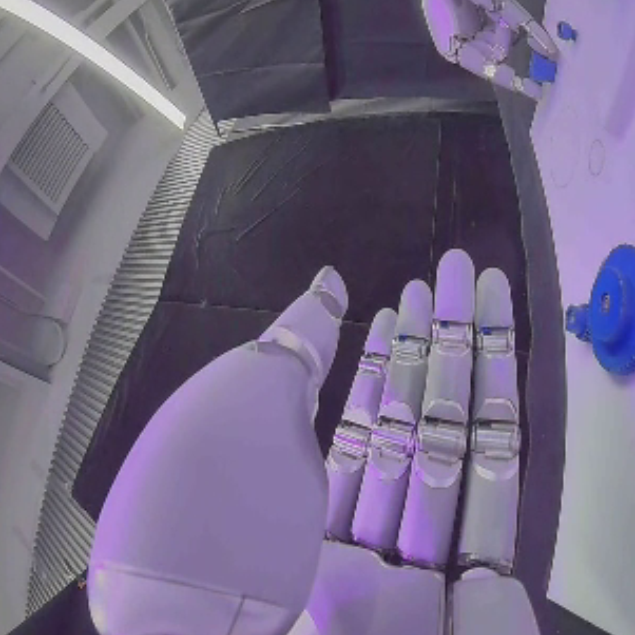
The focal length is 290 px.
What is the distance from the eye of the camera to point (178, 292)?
1096mm

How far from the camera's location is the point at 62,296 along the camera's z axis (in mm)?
1379

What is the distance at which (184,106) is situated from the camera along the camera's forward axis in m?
1.968

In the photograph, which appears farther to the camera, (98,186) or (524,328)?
(98,186)

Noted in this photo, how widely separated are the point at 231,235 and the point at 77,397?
1051mm

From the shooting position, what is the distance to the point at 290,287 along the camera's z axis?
2.974 feet

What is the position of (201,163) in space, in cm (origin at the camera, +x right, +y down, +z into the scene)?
(-63.4, -71.5, 147.9)

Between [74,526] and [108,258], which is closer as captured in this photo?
[74,526]

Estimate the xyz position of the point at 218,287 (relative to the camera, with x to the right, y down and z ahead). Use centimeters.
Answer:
(-36.2, -9.4, 101.9)

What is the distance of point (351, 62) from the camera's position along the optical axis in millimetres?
1087

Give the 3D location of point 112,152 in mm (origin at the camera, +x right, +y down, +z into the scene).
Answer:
(-1568, -1110, 1817)

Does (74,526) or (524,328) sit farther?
(74,526)

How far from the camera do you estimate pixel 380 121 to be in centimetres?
108.7

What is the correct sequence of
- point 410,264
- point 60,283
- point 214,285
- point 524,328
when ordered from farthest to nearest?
1. point 60,283
2. point 214,285
3. point 410,264
4. point 524,328

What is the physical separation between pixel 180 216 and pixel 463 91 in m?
1.398

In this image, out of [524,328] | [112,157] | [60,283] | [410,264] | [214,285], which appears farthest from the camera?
[112,157]

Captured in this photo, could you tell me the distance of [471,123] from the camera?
3.140 ft

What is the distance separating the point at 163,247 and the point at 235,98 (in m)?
0.686

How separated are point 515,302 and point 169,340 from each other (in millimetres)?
1135

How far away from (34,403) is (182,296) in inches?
47.61

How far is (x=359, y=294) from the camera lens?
2.682ft

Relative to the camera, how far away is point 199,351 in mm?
932

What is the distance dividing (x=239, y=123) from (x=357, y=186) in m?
0.876
